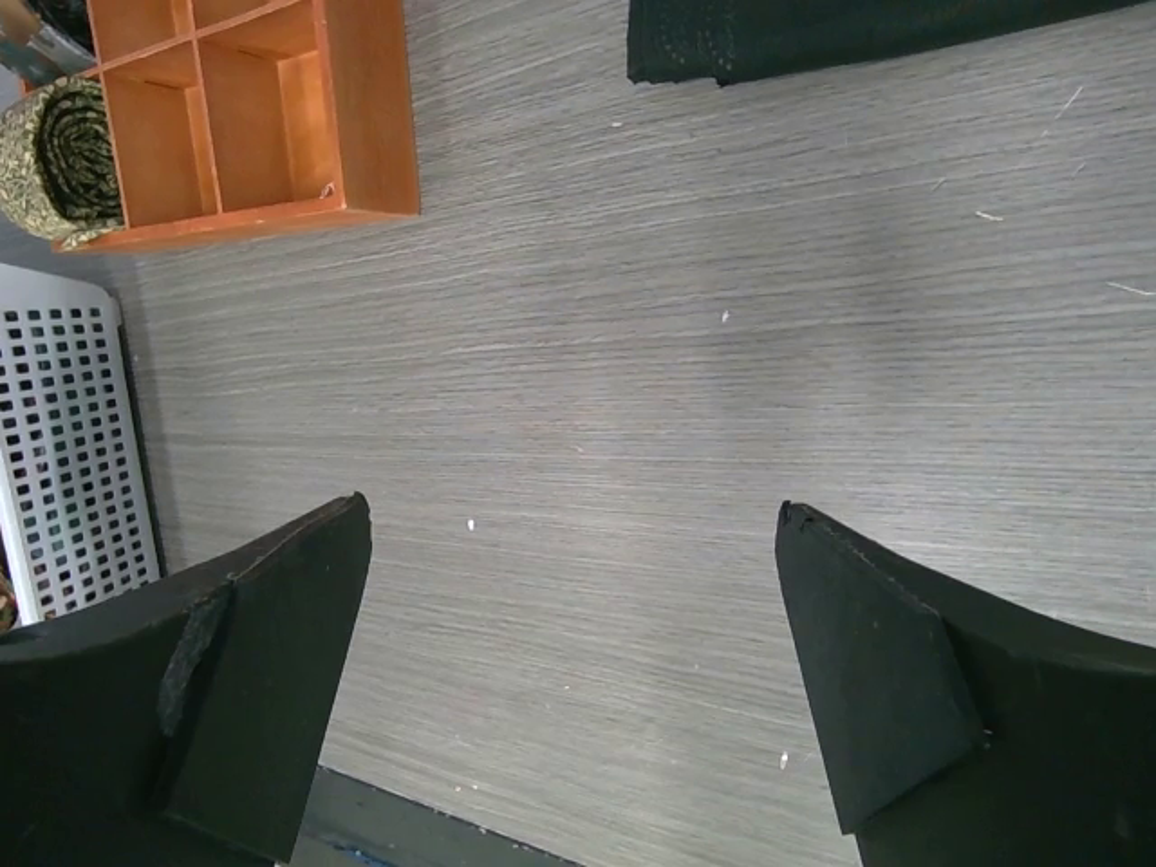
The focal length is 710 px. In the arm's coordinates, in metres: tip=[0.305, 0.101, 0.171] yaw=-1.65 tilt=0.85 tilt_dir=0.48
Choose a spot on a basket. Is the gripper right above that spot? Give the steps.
Basket: pixel (74, 504)
Spot straight below the gripper: (773, 418)
Error right in the image ≈ -0.430 m
Error up in the image ≈ -0.087 m
Image right, in the arm's axes = (cos(yaw), sin(yaw)) = (cos(-1.65), sin(-1.65)) = (-0.079, -0.997)
Image up, in the arm's axes = (-sin(yaw), cos(yaw)) = (0.997, -0.079)
Move = error right × image right + error up × image up = -0.430 × (-0.079, -0.997) + (-0.087) × (0.997, -0.079) = (-0.053, 0.436) m
New position = tip + move = (0.305, 0.101) + (-0.053, 0.436) = (0.252, 0.537) m
Distance to move = √((-0.053)² + 0.436²) = 0.439 m
Lined up (within 0.02 m)? 0.439 ≥ 0.02, so no
